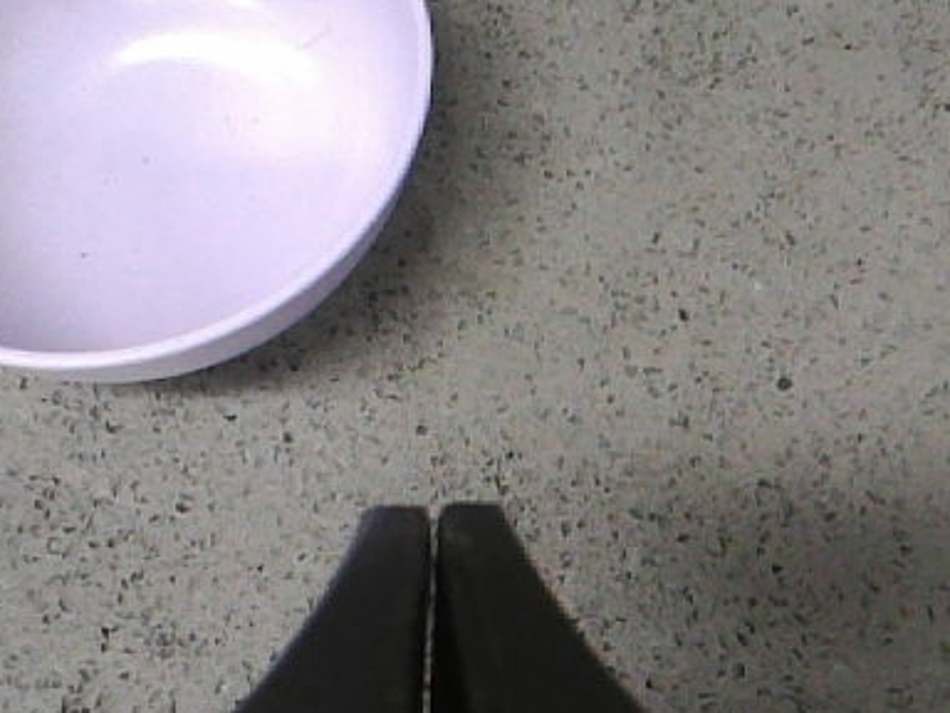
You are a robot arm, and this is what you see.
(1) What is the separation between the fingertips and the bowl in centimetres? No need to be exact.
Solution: 22 centimeters
